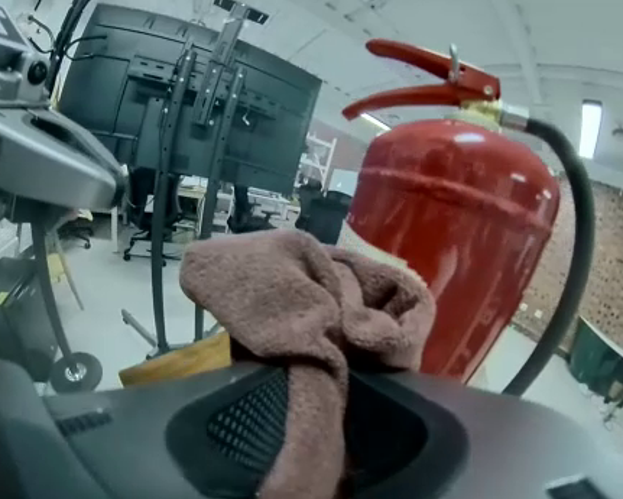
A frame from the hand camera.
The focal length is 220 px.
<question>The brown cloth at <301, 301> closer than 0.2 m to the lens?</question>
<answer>yes</answer>
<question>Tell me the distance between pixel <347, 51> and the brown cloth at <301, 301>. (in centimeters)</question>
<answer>337.3 cm</answer>
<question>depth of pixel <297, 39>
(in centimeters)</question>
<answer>218.0 cm</answer>
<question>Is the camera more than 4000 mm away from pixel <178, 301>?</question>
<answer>no</answer>
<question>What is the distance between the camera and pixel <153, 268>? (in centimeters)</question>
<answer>85.2 cm</answer>
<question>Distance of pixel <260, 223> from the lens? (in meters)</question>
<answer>2.613 m</answer>
